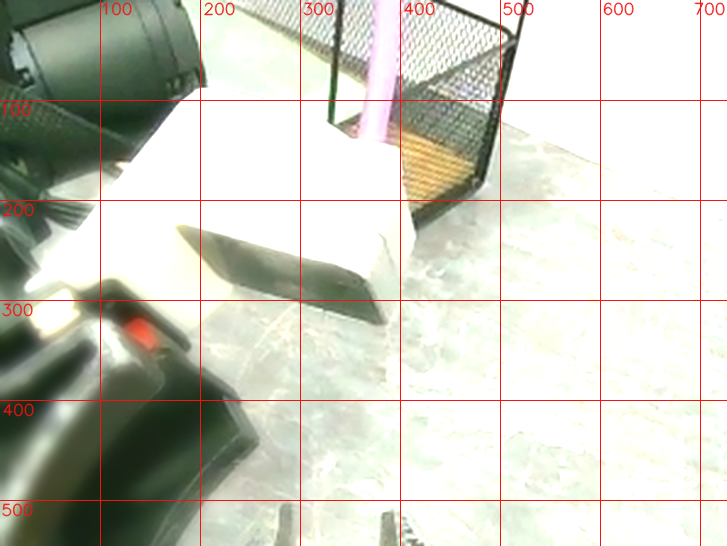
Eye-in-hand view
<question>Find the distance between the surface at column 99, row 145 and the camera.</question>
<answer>25.3 cm</answer>
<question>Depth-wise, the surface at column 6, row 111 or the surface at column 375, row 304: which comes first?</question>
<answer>The surface at column 375, row 304</answer>
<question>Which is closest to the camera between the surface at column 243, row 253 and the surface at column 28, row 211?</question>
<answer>The surface at column 243, row 253</answer>
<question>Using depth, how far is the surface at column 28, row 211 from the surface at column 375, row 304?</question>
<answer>9.6 cm</answer>
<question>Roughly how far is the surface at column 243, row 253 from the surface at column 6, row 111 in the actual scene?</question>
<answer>8.2 cm</answer>
